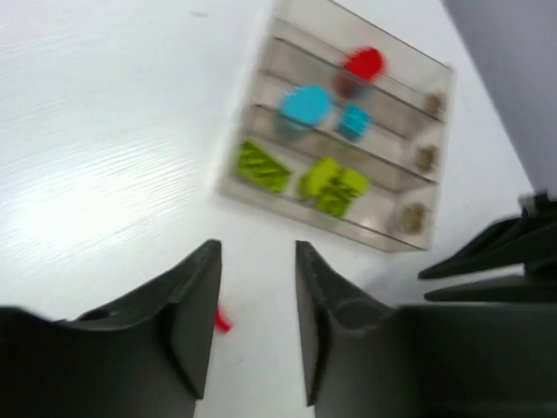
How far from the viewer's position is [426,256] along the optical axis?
47.2cm

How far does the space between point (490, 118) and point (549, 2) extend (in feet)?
0.538

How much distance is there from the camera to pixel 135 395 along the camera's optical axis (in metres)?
0.062

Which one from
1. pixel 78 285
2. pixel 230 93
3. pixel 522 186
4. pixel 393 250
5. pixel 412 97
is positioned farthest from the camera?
pixel 522 186

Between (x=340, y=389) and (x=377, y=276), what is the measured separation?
393 millimetres

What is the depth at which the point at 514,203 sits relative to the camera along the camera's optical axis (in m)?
0.554

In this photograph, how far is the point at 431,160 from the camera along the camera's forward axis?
1.409 ft

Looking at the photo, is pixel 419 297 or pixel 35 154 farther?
pixel 419 297

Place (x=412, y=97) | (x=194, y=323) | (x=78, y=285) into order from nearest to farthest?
(x=194, y=323), (x=78, y=285), (x=412, y=97)

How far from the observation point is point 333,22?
43.1cm

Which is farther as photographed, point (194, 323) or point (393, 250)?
point (393, 250)

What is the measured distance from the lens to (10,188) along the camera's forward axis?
0.307 meters

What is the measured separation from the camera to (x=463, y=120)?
1.773ft

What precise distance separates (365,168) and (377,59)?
142mm

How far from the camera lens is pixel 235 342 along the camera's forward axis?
362mm

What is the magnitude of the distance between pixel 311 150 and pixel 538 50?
1.344ft

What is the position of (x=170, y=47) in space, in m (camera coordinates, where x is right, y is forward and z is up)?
(-0.114, 0.383, 0.171)

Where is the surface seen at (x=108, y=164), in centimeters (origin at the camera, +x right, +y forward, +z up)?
(-16.0, 34.1, 4.2)

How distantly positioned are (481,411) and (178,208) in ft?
1.154

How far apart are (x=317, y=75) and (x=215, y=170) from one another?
159mm

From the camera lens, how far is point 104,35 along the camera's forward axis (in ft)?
1.173

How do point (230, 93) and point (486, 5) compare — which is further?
point (486, 5)

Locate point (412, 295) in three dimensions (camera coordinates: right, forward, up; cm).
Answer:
(16.5, 45.4, -10.7)
